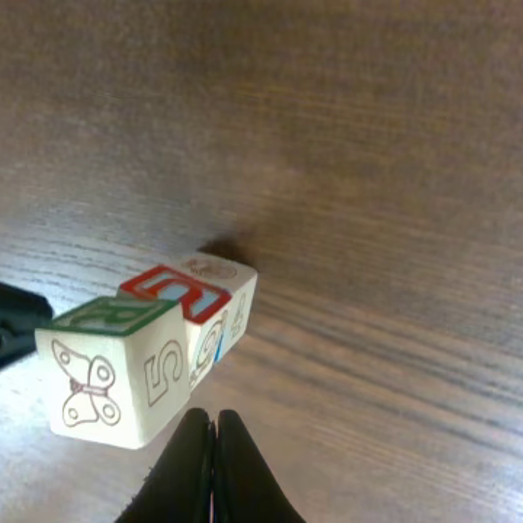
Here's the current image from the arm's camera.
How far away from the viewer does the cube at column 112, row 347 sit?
11.3 cm

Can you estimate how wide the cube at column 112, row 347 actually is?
3.8 cm

